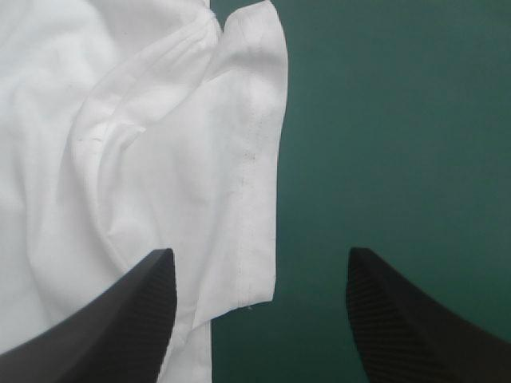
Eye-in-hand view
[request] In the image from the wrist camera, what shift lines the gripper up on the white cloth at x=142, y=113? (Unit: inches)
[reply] 2.6 left, then 1.0 up
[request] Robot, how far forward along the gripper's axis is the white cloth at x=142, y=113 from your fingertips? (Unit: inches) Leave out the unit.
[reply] 4.7
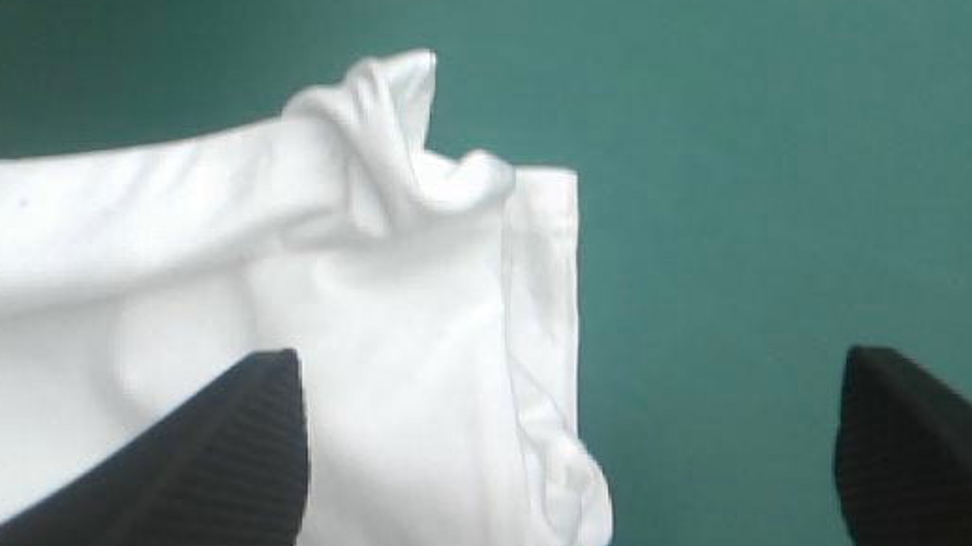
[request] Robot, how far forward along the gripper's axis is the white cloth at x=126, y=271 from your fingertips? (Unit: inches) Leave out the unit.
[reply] 5.0
